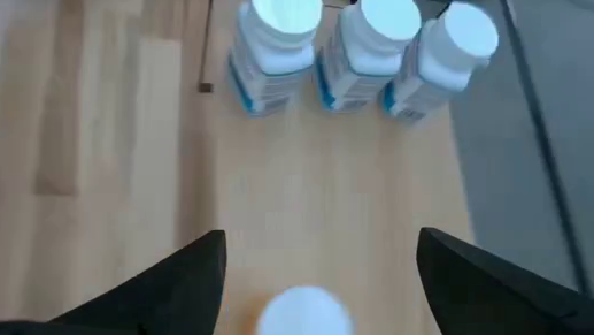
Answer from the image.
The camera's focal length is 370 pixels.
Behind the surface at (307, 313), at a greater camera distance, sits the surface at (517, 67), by 1.023 m.
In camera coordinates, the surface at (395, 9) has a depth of 0.223 m.
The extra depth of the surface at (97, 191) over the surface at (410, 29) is 0.136 m.
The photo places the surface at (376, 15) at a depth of 0.218 m.
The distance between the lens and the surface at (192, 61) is 0.429 m.
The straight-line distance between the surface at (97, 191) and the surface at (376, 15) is 0.298 m.
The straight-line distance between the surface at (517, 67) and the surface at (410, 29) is 1.176 m.
